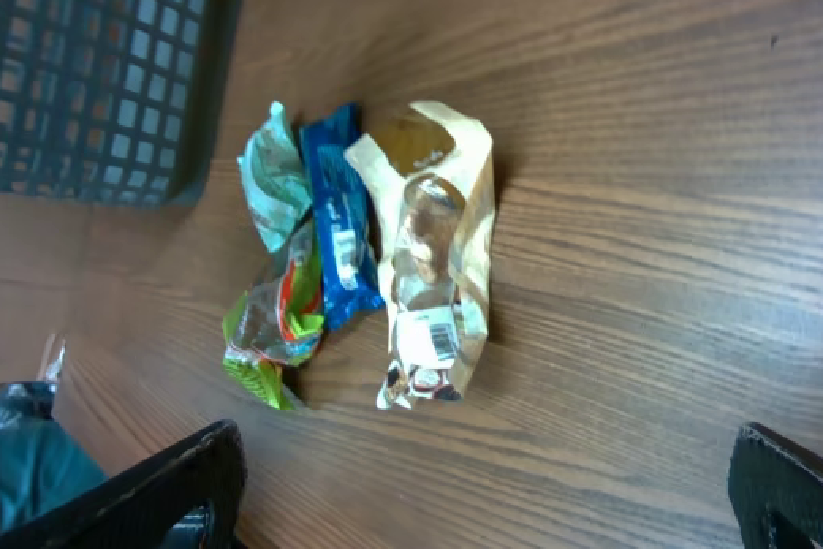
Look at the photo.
1. If a robot used the barcode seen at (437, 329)'s position as its estimate of where the green packet seen at (273, 325) is, which way would that estimate be off in the image, left or right?
right
2. If the image were rotated 90 degrees counterclockwise, would the barcode be above or below the green packet seen at (273, 325)?
above
3. Once the picture is rotated 180 degrees, which would have the larger top-origin y pixel value, the barcode or the blue packet seen at (328, 135)?
the blue packet
